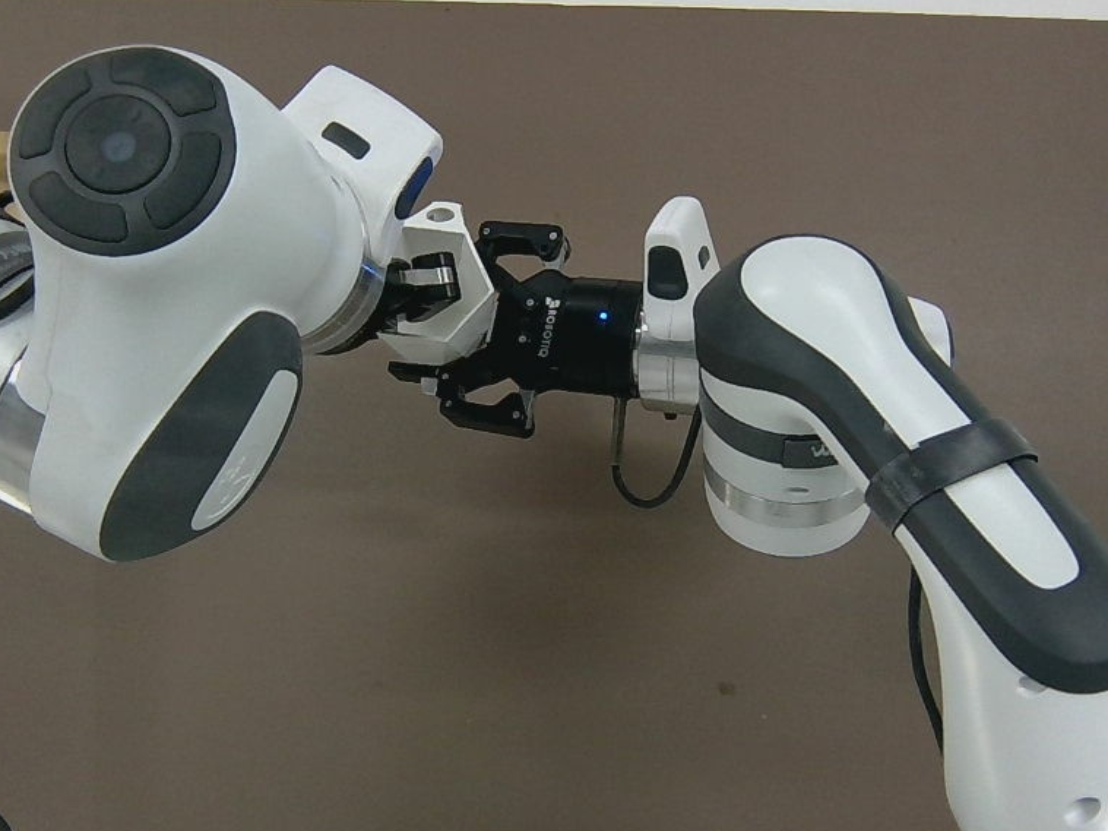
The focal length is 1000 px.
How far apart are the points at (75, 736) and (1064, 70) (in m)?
1.025
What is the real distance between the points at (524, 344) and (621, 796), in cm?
40.6
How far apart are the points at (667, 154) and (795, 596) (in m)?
0.400
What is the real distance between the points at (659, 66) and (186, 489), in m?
0.685
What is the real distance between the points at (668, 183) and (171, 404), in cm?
63.2
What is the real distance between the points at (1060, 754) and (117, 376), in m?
0.357
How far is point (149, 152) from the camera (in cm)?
30.3
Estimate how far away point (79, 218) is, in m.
0.299
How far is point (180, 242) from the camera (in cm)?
30.2
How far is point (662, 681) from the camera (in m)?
0.840
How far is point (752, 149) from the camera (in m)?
0.880
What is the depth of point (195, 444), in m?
0.344
